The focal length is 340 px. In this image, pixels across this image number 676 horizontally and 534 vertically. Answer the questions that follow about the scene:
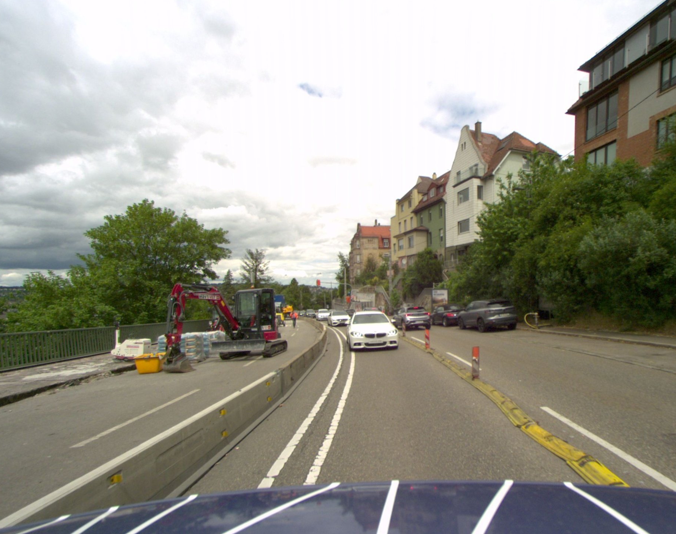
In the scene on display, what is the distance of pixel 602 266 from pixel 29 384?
57.1ft

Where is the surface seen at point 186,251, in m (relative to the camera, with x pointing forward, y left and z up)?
(24.85, 9.68, 0.79)

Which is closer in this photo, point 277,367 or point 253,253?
point 277,367

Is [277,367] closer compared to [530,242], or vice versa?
[277,367]

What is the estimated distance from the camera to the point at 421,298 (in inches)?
1643

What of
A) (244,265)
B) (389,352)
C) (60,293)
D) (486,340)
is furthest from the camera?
(244,265)

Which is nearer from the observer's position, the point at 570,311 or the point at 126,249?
the point at 570,311

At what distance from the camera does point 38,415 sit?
695 centimetres

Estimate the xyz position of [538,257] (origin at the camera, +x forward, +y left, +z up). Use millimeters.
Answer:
(15482, -10047, 539)

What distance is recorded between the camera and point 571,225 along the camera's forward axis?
1412 centimetres

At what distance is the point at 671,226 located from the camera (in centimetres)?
910

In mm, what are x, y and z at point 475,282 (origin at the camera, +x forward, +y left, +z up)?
(21860, -9515, -1050)

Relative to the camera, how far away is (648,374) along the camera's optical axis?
226 inches

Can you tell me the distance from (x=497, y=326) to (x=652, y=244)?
23.6 feet

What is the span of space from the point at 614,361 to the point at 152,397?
35.1 ft

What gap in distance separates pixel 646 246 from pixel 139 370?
1625 centimetres

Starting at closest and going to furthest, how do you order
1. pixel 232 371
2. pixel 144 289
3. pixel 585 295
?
pixel 232 371
pixel 585 295
pixel 144 289

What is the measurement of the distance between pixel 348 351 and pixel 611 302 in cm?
1131

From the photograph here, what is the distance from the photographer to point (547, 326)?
47.9ft

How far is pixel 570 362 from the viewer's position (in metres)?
7.52

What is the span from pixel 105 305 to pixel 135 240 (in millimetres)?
3959

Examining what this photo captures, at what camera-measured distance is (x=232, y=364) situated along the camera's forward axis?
1166cm

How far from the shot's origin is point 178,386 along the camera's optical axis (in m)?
8.75
